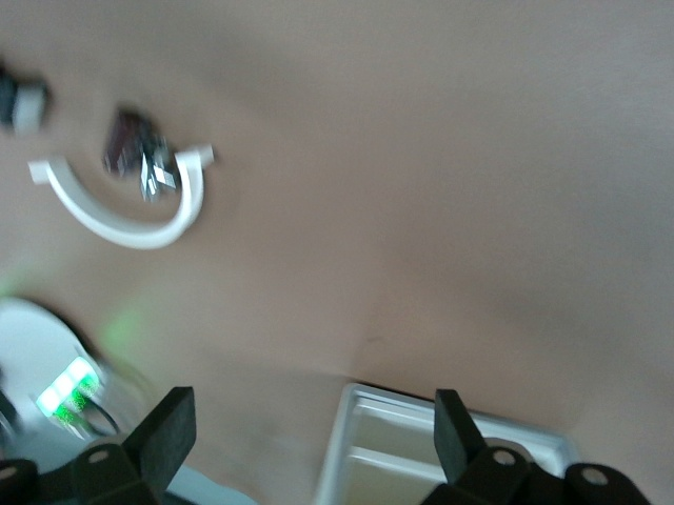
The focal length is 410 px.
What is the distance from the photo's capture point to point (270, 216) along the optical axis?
41.0cm

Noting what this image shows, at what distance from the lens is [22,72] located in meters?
0.373

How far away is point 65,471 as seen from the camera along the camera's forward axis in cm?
10.6

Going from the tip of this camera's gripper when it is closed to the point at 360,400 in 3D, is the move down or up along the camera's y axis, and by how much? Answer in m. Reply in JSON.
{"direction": "down", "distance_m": 0.115}

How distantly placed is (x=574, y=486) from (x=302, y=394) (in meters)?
0.497

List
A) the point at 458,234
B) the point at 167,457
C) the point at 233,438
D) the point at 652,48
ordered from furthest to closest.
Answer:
1. the point at 233,438
2. the point at 458,234
3. the point at 652,48
4. the point at 167,457

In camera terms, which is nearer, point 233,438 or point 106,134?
point 106,134

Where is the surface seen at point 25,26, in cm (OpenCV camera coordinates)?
(-27.0, -19.8, 34.9)

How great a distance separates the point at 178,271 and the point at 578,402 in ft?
1.613

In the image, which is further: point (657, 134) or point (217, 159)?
point (217, 159)

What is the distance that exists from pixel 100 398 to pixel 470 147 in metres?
0.684

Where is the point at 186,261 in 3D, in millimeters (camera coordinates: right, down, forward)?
(-175, 5, 464)

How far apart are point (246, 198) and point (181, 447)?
11.49 inches

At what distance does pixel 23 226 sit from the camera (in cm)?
48.2

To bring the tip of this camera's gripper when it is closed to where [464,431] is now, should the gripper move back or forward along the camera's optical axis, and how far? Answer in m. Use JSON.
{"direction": "back", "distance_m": 0.044}

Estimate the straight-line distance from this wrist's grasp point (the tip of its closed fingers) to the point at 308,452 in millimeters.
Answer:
537

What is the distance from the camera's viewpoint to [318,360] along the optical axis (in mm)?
516

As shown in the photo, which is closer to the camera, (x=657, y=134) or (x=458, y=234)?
(x=657, y=134)

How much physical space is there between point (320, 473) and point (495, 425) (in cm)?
31.6

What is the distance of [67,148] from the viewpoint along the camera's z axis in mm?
410

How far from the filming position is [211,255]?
17.81 inches

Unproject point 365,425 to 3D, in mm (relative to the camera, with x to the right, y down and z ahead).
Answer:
(31, 207, 499)

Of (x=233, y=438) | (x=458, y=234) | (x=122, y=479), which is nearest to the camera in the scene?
(x=122, y=479)

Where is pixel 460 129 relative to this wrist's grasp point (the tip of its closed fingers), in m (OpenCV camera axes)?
(0.108, -0.165, 0.166)

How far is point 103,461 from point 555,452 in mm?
540

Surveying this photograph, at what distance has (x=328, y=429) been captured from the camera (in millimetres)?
595

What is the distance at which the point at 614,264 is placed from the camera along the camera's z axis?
1.213 feet
